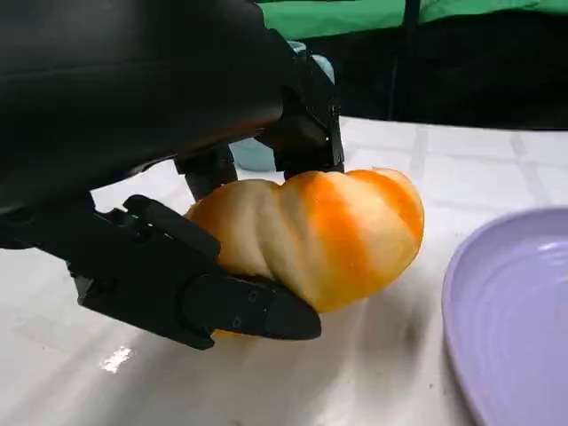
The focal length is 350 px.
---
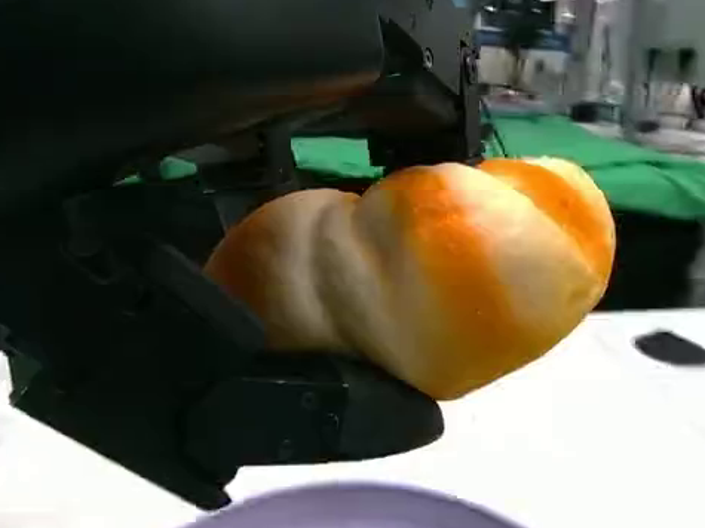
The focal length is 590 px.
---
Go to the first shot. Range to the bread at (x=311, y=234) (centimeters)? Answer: 11.3 cm
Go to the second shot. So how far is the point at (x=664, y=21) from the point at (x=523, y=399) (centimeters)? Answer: 75.0 cm
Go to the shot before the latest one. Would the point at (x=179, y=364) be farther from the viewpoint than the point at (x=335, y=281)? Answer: yes
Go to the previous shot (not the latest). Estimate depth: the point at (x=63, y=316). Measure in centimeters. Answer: 18.0 cm
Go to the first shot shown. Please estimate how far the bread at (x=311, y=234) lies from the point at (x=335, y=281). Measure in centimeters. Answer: 1.8 cm
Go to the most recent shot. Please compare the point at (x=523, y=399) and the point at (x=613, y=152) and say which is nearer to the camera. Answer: the point at (x=523, y=399)
